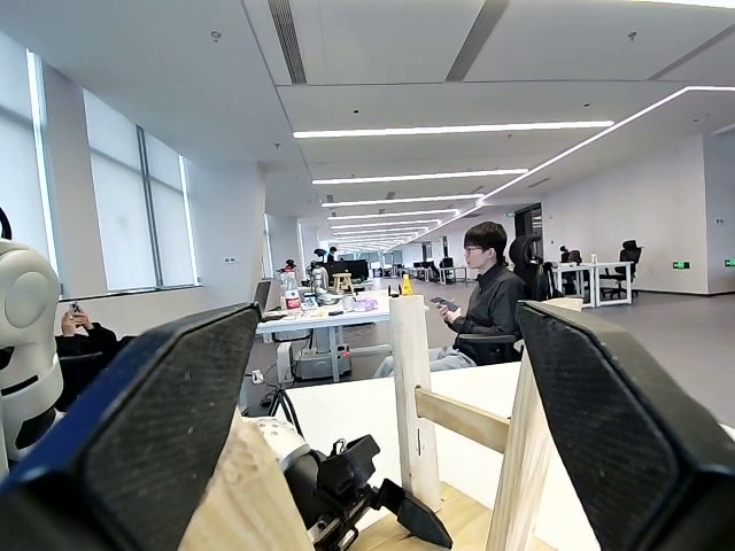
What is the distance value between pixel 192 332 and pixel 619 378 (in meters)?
0.078

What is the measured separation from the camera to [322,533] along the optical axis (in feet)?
0.967

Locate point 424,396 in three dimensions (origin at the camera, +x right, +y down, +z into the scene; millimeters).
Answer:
(39, 96, 322)

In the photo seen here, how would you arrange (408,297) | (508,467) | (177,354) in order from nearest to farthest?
(177,354), (508,467), (408,297)

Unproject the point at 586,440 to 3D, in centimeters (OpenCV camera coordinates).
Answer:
(3.9, 2.9, 6.8)

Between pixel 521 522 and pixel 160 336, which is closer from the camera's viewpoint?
pixel 160 336

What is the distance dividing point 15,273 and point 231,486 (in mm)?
248

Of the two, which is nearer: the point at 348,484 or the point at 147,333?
the point at 147,333

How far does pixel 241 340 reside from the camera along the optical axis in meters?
0.090

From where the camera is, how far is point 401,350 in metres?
0.339

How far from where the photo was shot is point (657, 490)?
51 millimetres

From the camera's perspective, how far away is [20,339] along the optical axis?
9.25 inches

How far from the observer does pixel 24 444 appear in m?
0.272

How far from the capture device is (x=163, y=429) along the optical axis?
6.3cm

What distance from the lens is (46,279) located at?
0.816ft

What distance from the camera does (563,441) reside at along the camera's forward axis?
7.6 centimetres

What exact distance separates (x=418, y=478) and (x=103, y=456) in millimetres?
332

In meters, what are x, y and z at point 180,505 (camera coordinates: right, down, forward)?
(-0.040, 0.042, 0.069)

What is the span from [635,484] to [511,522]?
224 mm

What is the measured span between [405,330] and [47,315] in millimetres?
282

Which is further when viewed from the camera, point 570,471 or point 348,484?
point 348,484

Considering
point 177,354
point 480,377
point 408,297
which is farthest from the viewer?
point 480,377

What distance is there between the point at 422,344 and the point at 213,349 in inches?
11.00
